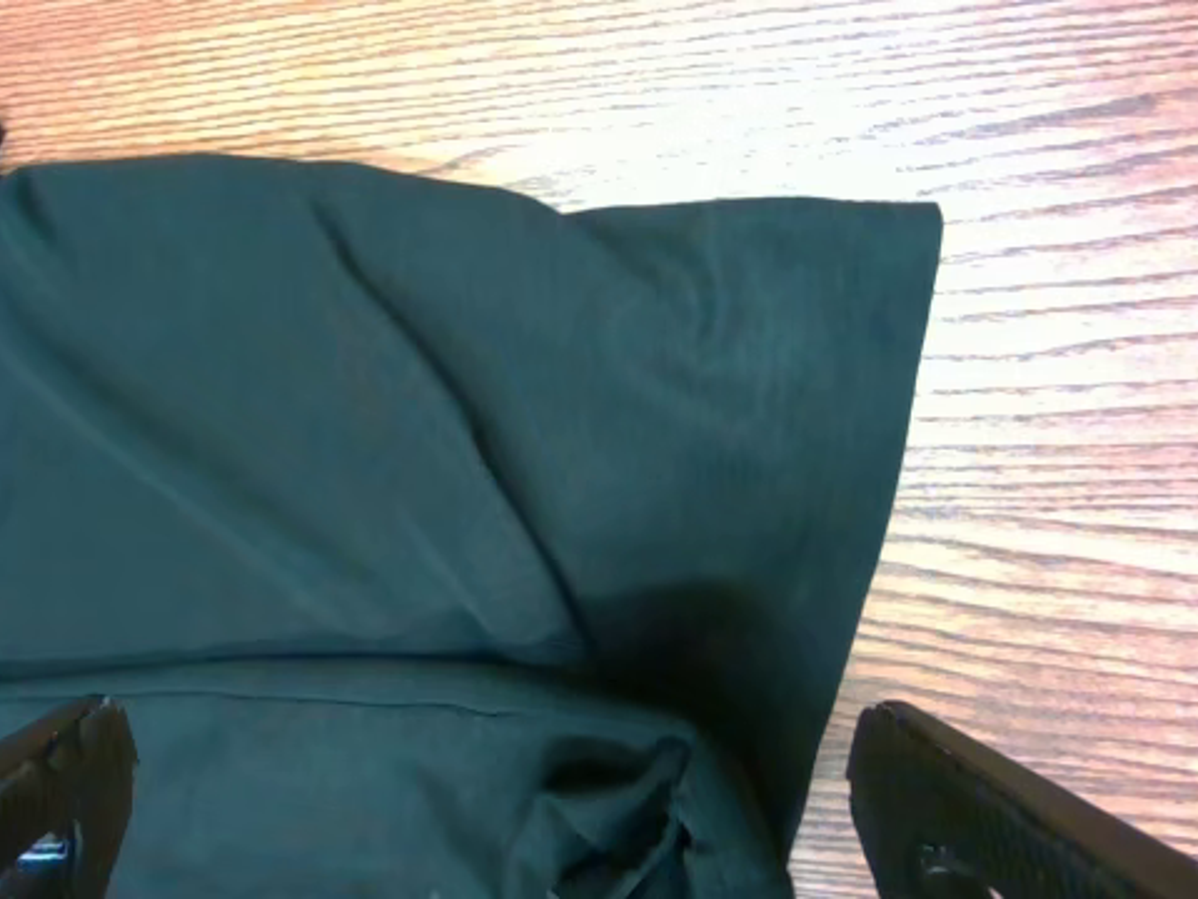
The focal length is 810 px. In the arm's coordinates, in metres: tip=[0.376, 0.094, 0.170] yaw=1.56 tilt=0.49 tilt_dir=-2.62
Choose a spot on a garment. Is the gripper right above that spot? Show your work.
Garment: pixel (373, 463)
Where the gripper would land: (632, 547)
Error right in the picture ≈ -0.093 m
Error up in the picture ≈ 0.026 m
Picture right, in the arm's axes = (cos(yaw), sin(yaw)) = (cos(1.56), sin(1.56)) = (0.011, 1.000)
Picture up, in the arm's axes = (-sin(yaw), cos(yaw)) = (-1.000, 0.011)
Move = error right × picture right + error up × picture up = -0.093 × (0.011, 1.000) + 0.026 × (-1.000, 0.011) = (-0.027, -0.093) m
Goal = tip + move = (0.376, 0.094) + (-0.027, -0.093) = (0.349, 0.001) m
Distance to move = √((-0.027)² + (-0.093)²) = 0.097 m
Lined up (within 0.02 m)? 0.097 ≥ 0.02, so no
